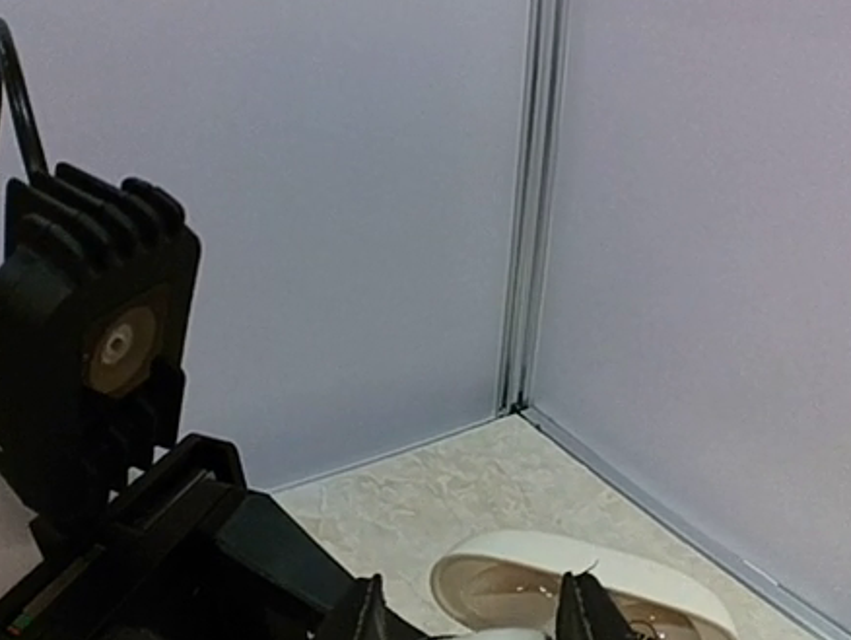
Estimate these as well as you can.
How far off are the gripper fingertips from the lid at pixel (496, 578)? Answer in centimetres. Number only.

0.9

